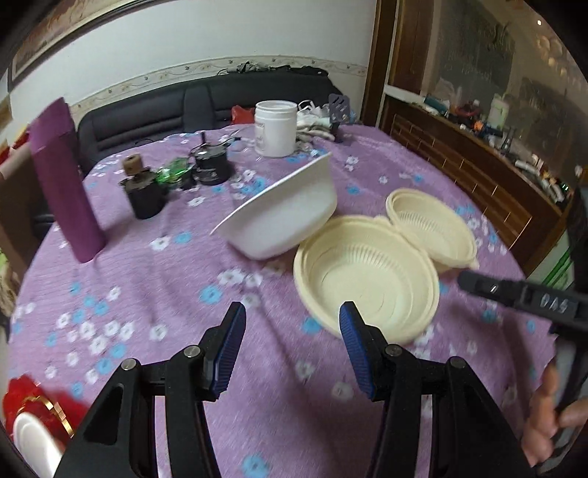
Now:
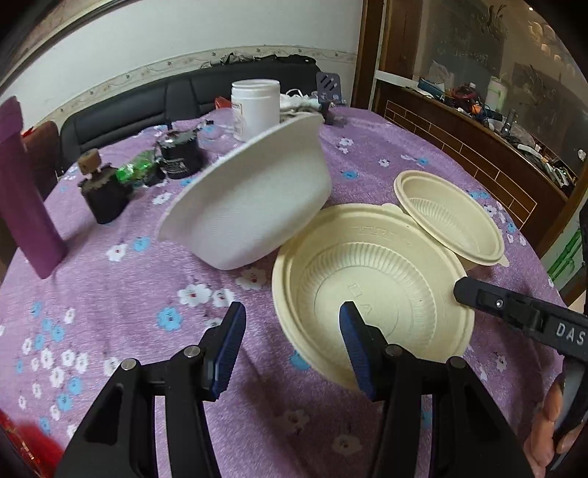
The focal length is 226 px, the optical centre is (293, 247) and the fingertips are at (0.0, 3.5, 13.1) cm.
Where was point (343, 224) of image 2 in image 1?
[344, 230]
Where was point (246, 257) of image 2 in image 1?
[274, 251]
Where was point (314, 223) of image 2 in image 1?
[323, 228]
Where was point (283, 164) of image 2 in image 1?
[306, 188]
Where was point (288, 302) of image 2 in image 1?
[304, 282]
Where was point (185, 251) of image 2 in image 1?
[222, 244]
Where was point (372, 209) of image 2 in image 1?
[368, 220]
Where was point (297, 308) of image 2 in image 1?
[310, 287]
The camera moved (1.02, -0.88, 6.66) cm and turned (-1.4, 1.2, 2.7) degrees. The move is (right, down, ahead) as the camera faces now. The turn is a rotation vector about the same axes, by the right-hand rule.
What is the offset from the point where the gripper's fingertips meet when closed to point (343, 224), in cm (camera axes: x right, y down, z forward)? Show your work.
Same point in image 1: (344, 230)
Lens distortion: small
With the camera's turn undone = (344, 230) rotated by (1.4, -1.2, -2.7) degrees = (338, 222)
Disparity in x = 338 - 343 = -5 px, too small to triangulate
Depth ≈ 17.9 cm
Right of the camera = (x - centre x) × depth / focal length = (343 - 293) × 17.9 / 226 = 4.0 cm
Down from the camera = (y - centre y) × depth / focal length = (224 - 247) × 17.9 / 226 = -1.8 cm
Offset = (right, down, depth) - fingertips = (4.0, -1.8, 17.9) - (0.0, 3.5, 13.1) = (4.0, -5.3, 4.8) cm
Between the fingers? no
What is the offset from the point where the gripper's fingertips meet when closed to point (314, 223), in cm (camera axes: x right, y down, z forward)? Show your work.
Same point in image 1: (323, 228)
Lens distortion: small
With the camera's turn undone = (323, 228) rotated by (1.4, -1.2, -2.7) degrees = (317, 221)
Disparity in x = 317 - 314 = 3 px, too small to triangulate
Depth ≈ 16.3 cm
Right of the camera = (x - centre x) × depth / focal length = (314 - 293) × 16.3 / 226 = 1.5 cm
Down from the camera = (y - centre y) × depth / focal length = (223 - 247) × 16.3 / 226 = -1.7 cm
Offset = (right, down, depth) - fingertips = (1.5, -1.7, 16.3) - (0.0, 3.5, 13.1) = (1.5, -5.2, 3.2) cm
Between the fingers? no
